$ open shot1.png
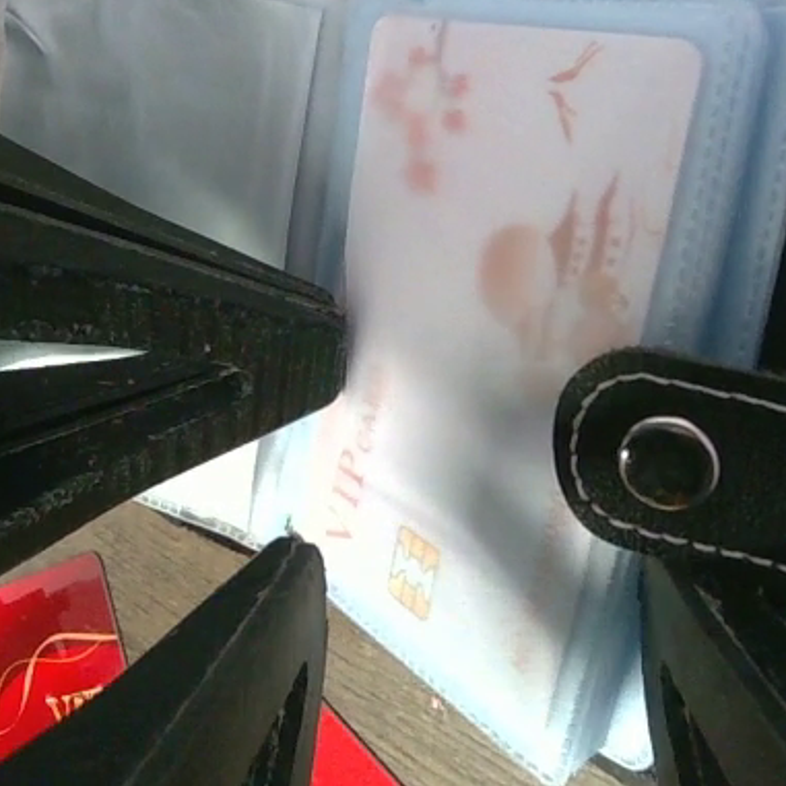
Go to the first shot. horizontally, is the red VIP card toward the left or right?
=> left
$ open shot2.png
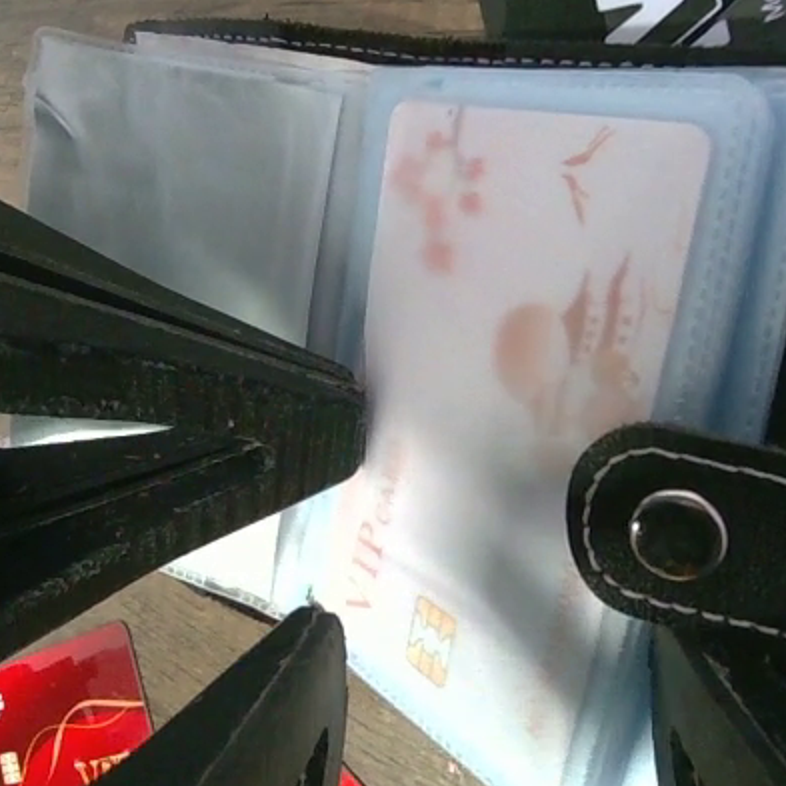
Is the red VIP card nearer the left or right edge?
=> left
